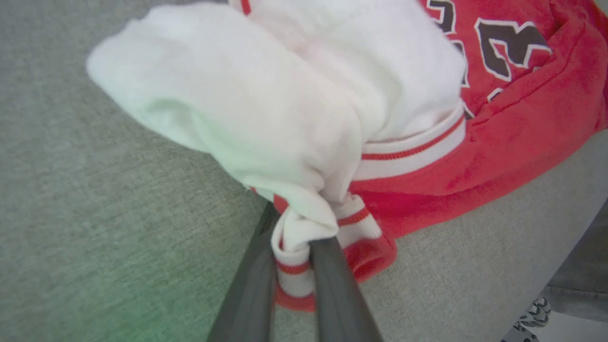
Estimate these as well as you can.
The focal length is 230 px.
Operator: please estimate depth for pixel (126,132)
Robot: 8.2 cm from the camera.
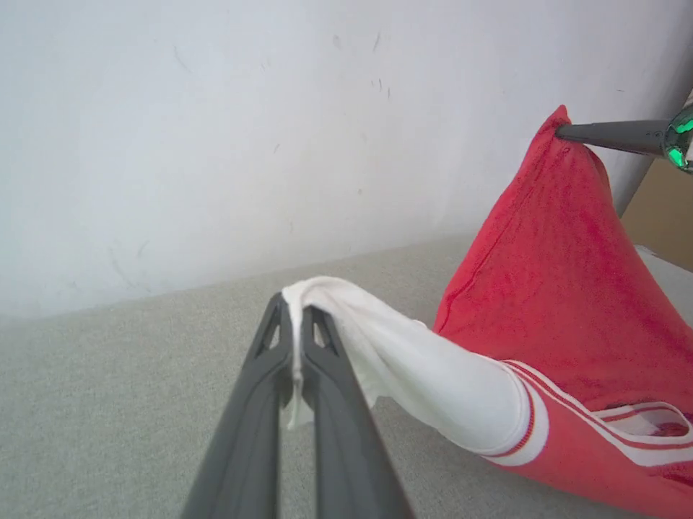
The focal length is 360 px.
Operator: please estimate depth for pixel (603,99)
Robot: 80.3 cm from the camera.
